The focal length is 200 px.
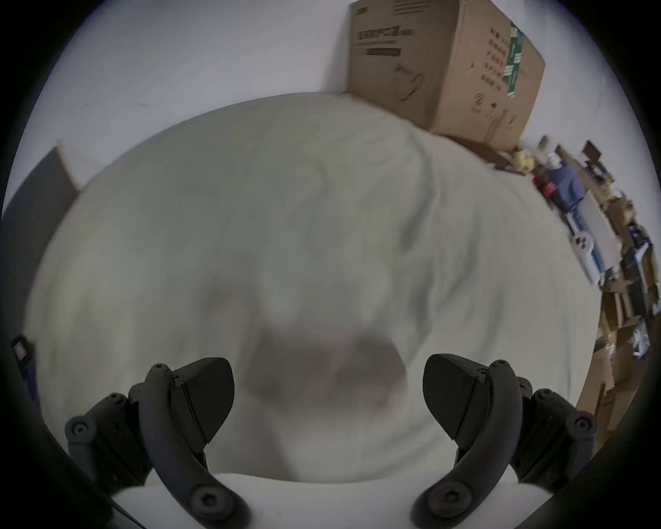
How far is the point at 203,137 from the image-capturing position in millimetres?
354

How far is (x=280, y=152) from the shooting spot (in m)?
0.282

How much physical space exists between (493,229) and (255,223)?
0.317m

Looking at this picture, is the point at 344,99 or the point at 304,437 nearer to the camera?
the point at 304,437

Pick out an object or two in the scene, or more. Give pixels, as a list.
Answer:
- cardboard box (448, 67)

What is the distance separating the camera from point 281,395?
11.6 centimetres

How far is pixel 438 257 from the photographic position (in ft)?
0.600

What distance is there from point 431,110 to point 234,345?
66.1 cm

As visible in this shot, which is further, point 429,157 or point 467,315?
point 429,157

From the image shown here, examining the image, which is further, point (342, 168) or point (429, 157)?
point (429, 157)

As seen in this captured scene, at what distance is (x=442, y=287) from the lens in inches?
6.53

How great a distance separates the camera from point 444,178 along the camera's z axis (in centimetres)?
27.3

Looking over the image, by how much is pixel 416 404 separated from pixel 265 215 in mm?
224

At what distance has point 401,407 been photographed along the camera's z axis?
114mm

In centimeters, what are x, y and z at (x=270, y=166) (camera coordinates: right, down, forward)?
(-8.8, -14.5, 25.6)

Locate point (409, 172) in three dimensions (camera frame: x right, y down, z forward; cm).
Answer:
(12.4, -14.6, 26.9)

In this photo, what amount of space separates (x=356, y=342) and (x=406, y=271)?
0.263 feet

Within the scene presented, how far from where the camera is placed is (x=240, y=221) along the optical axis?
192mm
